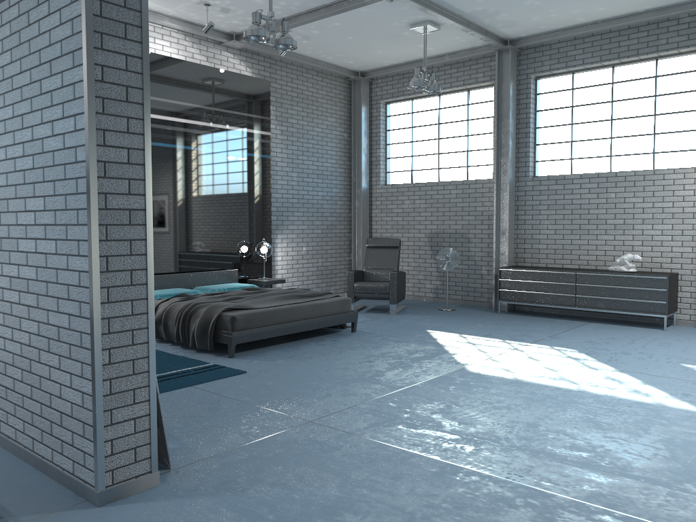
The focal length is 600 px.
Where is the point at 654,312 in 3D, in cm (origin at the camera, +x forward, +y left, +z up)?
(744, -379, -64)

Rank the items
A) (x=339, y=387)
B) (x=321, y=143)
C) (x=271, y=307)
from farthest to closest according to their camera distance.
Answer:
(x=321, y=143), (x=271, y=307), (x=339, y=387)

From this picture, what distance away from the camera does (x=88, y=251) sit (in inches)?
108

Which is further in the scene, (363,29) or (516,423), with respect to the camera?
(363,29)

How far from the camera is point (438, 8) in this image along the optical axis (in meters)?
7.47

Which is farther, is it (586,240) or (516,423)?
(586,240)

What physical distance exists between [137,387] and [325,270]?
7.65m

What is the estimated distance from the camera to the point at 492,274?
9.44 meters

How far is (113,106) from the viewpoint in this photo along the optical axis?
2.77 meters

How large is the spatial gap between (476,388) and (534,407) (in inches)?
23.3

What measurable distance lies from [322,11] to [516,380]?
508 centimetres

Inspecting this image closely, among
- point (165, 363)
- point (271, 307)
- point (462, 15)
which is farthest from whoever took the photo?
point (462, 15)

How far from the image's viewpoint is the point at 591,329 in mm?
7440

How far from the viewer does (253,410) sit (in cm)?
424

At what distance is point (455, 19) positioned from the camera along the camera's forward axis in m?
7.79

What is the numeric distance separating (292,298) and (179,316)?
1312 millimetres

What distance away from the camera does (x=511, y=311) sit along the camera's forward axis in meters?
9.03

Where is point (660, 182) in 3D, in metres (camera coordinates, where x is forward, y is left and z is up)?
(7.82, -4.05, 1.02)

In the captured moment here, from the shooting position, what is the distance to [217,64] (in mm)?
8635

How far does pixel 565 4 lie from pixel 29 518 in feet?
24.9

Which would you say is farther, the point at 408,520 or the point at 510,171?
the point at 510,171

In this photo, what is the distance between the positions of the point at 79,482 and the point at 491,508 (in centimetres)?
194

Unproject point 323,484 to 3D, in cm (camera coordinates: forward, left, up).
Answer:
(302, 12, -112)
